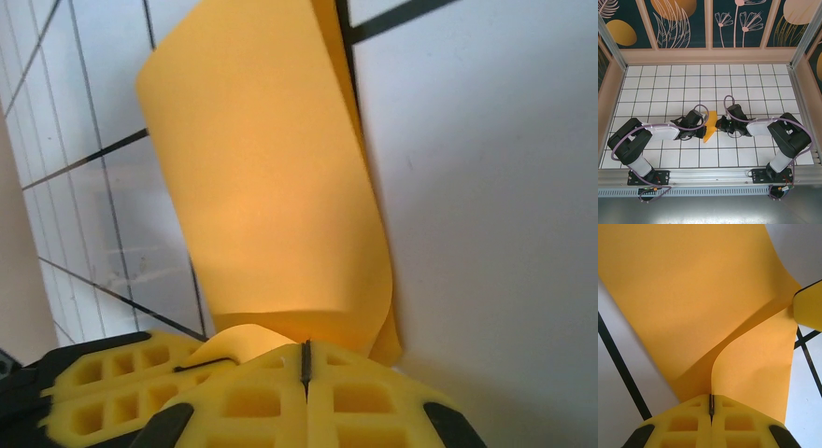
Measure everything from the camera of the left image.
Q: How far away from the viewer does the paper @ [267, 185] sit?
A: 113 mm.
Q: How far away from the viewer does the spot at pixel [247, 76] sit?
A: 108 mm.
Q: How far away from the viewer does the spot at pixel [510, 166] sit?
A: 65 mm.
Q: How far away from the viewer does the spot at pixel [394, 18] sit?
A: 76 mm.
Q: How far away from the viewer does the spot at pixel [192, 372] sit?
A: 136 mm.
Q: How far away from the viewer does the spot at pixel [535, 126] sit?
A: 61 mm.
